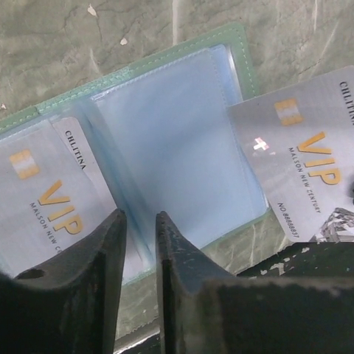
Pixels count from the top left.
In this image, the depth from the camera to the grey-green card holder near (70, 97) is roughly 134 millimeters.
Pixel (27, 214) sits 132 millimeters from the camera.
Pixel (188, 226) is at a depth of 166 millimeters.
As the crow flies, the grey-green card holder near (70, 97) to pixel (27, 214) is 54 millimeters.
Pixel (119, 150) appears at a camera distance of 140 millimeters.
